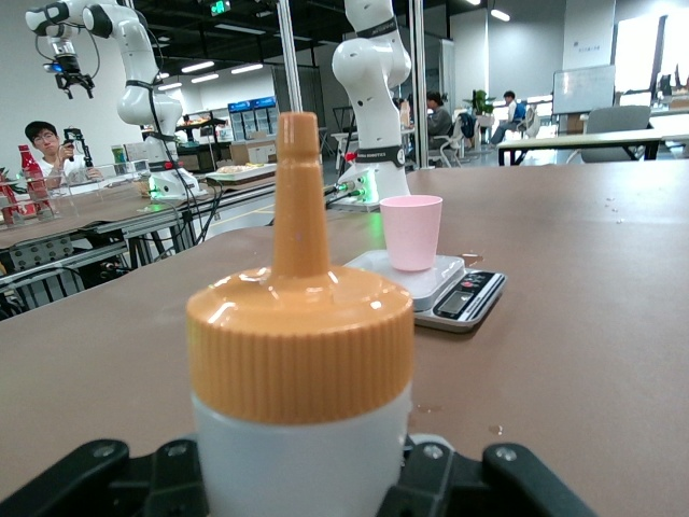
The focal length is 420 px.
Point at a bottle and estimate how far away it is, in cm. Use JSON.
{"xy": [303, 341], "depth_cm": 8.1}
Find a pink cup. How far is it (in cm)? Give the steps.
Pixel: (410, 215)
Edge pixels: (384, 233), (438, 233)
Span in pixels = 438 − 384 = 54 px
Actual span ≈ 6.4 cm
Distance from the camera = focal length × actual span / span in pixels = 420 × 6.4 / 54 = 49.8 cm
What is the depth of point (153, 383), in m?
0.404
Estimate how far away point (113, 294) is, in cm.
65.5
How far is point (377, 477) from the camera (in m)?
0.091
